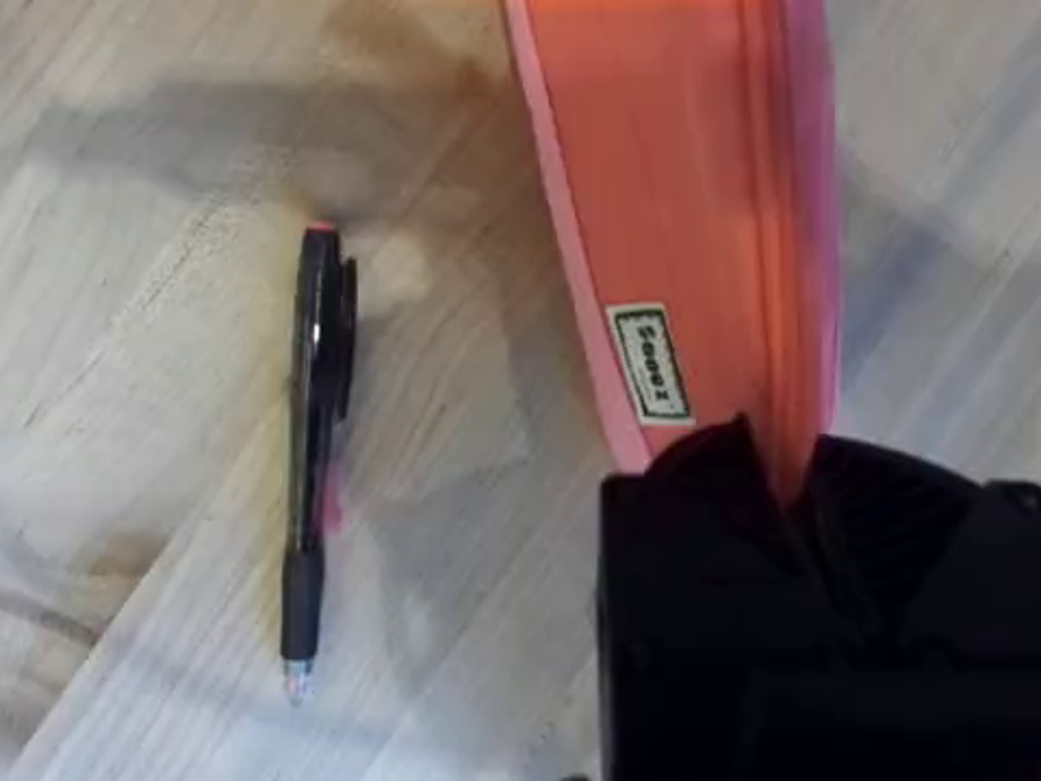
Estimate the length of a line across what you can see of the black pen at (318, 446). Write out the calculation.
Actual span ~ 13.6 cm
Endpoints: (307, 678), (330, 227)
Span in pixels = sqrt((330 - 307)**2 + (678 - 227)**2) = 452 px
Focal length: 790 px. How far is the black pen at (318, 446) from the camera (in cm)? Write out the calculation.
Depth = focal length * actual span / span in pixels = 790 * 13.6 / 452 = 23.8 cm
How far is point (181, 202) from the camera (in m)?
0.218
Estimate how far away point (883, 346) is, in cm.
29.0
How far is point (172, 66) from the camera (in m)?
0.213
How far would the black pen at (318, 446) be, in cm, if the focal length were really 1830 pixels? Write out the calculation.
Depth = focal length * actual span / span in pixels = 1830 * 13.6 / 452 = 55.1 cm
